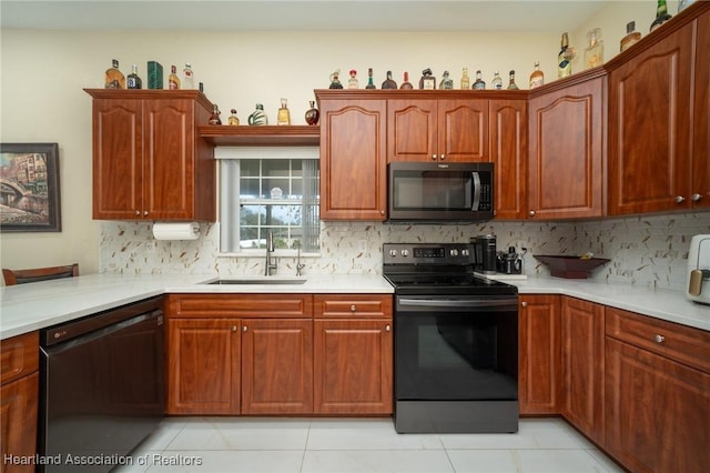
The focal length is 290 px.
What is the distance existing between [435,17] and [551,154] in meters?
1.44

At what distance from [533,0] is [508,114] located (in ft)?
3.03

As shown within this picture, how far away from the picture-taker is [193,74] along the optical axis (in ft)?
8.18

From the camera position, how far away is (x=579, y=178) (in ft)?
6.40

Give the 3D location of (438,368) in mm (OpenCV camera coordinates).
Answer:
(500, 785, 1750)

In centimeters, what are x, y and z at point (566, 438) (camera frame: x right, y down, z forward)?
(124, 119, 172)

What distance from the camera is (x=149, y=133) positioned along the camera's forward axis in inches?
83.6

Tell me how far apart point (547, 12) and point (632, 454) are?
2.95 meters

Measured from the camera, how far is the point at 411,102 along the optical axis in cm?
213

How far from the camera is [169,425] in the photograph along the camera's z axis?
1827 mm

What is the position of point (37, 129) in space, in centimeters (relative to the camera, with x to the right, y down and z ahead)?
(-263, -89, 243)

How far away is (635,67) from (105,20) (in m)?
3.76

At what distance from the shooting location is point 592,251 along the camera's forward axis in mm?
2311

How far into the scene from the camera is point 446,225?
2461mm

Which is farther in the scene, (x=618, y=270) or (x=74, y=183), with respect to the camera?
(x=74, y=183)

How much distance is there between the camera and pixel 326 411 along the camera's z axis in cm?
181

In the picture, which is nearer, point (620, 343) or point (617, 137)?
point (620, 343)

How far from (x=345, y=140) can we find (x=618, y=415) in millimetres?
2190

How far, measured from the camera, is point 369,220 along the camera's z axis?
2.29m

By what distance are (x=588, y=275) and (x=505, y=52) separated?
197 centimetres

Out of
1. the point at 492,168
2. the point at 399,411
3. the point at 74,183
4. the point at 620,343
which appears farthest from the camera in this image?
the point at 74,183

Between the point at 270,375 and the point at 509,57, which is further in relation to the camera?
the point at 509,57

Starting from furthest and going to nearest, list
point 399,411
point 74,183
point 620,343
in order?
point 74,183 > point 399,411 > point 620,343
